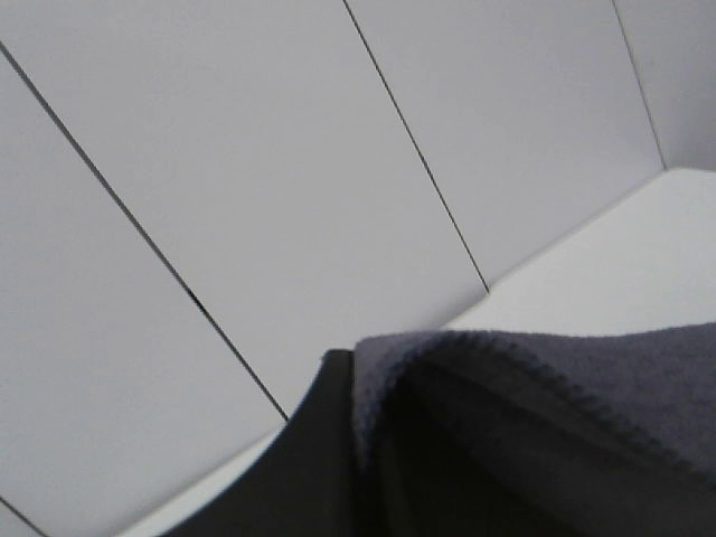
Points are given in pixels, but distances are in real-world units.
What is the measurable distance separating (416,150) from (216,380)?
0.46 meters

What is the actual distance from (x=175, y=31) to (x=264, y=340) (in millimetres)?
444

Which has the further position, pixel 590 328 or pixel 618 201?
pixel 618 201

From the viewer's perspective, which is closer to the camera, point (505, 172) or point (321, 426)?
point (321, 426)

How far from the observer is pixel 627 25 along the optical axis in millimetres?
904

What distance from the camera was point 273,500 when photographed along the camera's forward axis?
65 millimetres

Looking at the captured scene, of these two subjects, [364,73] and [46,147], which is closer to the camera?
[46,147]

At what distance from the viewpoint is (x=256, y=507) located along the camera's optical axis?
0.06m

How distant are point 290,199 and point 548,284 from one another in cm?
43.2

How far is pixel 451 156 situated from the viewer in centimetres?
86.7

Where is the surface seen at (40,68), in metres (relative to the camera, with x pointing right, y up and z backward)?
(-0.362, 0.201, -0.641)

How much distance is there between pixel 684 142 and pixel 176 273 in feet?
2.98

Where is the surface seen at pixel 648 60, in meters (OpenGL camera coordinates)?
(0.492, 0.308, -0.937)

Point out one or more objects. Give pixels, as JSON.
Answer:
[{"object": "towel", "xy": [537, 392]}]

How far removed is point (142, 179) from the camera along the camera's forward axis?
71.3cm

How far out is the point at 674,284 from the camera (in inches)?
29.59

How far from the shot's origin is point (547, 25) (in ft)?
2.81

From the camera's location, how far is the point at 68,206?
69.3 centimetres
